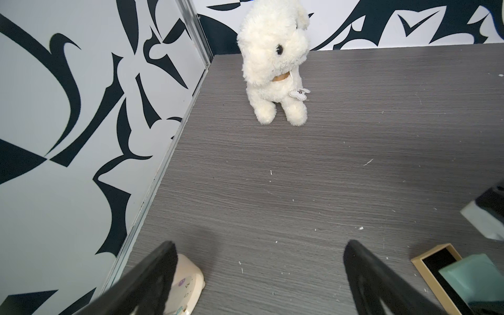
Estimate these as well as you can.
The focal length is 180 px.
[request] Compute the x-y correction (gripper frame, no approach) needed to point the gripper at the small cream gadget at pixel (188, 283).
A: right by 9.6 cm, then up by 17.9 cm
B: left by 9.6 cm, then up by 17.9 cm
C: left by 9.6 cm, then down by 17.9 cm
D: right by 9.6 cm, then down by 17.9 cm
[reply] C
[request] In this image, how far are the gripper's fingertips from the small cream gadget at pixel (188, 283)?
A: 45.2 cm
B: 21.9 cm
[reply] B
